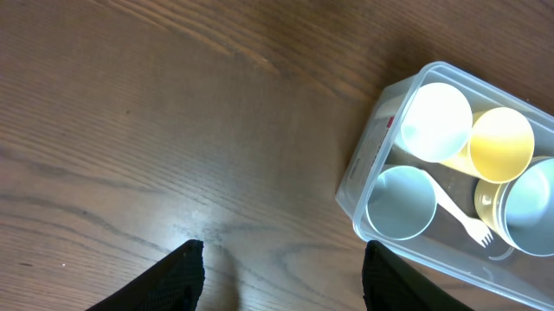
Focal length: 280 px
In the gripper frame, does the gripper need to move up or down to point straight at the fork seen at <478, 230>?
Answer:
down
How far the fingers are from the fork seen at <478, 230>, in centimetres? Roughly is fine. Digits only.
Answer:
41
